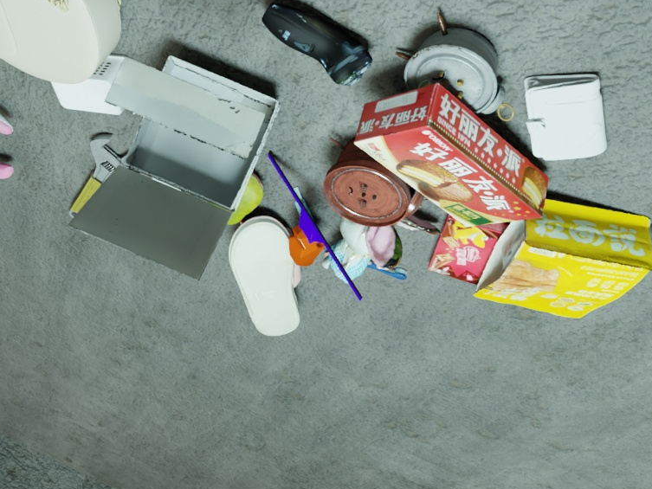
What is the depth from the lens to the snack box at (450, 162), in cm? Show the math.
Opposite edges: (377, 100), (537, 218)
Physical span across the line of sight ~ 24.1 cm
Apparent span = sqrt((537 - 377)**2 + (218 - 100)**2) = 199 px
Focal length ~ 790 px
Depth = focal length * physical span / apparent span = 790 * 24.1 / 199 = 95.7 cm
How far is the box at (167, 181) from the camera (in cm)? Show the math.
Opposite edges: (54, 87), (254, 170)
Physical span across the line of sight ~ 27.1 cm
Apparent span = sqrt((254 - 54)**2 + (170 - 87)**2) = 217 px
Depth = focal length * physical span / apparent span = 790 * 27.1 / 217 = 98.7 cm
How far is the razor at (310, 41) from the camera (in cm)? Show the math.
Opposite edges: (271, 3), (365, 72)
Physical span across the line of sight ~ 13.9 cm
Apparent span = sqrt((365 - 271)**2 + (72 - 3)**2) = 117 px
Depth = focal length * physical span / apparent span = 790 * 13.9 / 117 = 93.9 cm
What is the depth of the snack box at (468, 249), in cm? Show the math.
Opposite edges: (493, 224), (471, 283)
Physical span across the line of sight ~ 9.2 cm
Apparent span = sqrt((493 - 471)**2 + (283 - 224)**2) = 63 px
Depth = focal length * physical span / apparent span = 790 * 9.2 / 63 = 115.4 cm
